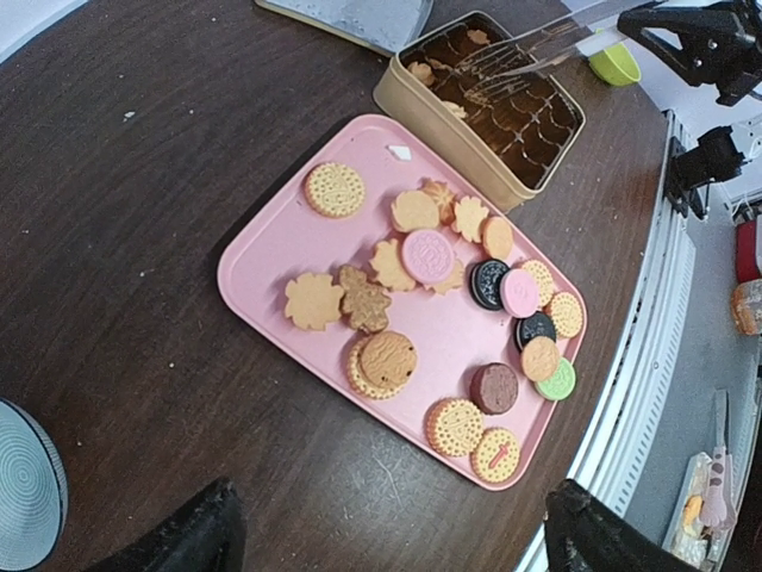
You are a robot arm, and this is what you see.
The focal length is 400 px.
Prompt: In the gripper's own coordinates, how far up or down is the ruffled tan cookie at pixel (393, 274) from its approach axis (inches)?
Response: down: 0.9 in

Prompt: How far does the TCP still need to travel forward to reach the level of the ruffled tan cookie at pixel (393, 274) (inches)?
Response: 8.7 in

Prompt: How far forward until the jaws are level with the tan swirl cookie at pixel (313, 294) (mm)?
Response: 193 mm

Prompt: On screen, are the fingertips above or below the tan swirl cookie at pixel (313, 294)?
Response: below

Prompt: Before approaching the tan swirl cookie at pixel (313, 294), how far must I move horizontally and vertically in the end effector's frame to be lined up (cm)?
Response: left: 5.8 cm / down: 2.7 cm

